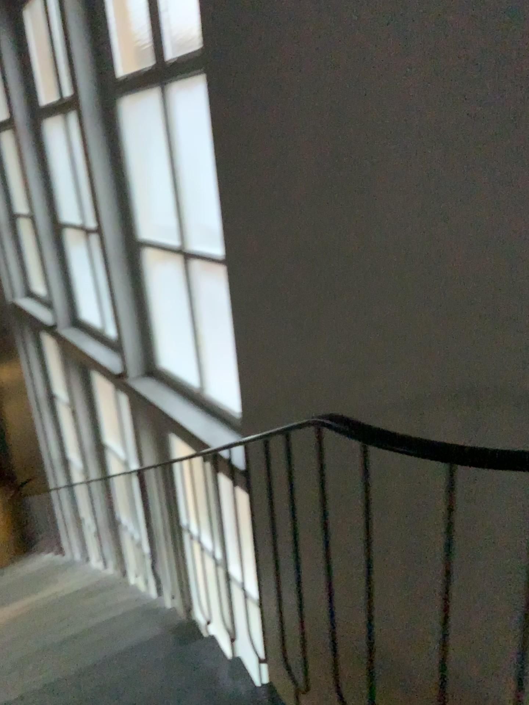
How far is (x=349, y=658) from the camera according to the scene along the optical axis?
2271mm

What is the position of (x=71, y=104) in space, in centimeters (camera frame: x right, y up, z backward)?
(-124, 155, -383)

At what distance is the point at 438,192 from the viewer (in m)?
1.39

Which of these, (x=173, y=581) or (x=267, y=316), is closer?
(x=267, y=316)

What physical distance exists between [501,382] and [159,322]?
2685 mm

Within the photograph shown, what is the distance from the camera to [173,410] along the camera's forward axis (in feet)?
11.5

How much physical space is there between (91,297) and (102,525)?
1.97 metres

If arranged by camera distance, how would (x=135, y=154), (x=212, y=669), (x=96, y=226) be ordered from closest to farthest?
1. (x=212, y=669)
2. (x=135, y=154)
3. (x=96, y=226)

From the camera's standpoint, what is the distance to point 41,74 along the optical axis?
4086 mm

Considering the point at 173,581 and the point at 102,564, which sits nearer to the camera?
the point at 173,581

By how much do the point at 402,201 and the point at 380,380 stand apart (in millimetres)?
526

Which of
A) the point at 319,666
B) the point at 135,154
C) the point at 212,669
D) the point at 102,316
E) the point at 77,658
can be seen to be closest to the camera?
the point at 212,669

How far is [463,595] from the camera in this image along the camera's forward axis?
1662 mm

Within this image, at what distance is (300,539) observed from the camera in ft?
7.34

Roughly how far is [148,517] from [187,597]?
0.84 m

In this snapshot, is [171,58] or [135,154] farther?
[135,154]

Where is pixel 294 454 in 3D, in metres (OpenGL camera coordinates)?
(0.11, -0.40, -2.15)

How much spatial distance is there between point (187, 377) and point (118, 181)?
126 centimetres

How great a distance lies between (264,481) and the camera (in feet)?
8.09

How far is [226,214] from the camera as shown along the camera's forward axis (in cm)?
223

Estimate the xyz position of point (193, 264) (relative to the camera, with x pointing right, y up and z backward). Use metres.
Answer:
(-0.37, 0.43, -3.13)

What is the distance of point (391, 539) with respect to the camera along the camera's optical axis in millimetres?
1864

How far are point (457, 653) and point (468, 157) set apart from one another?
1.37 m
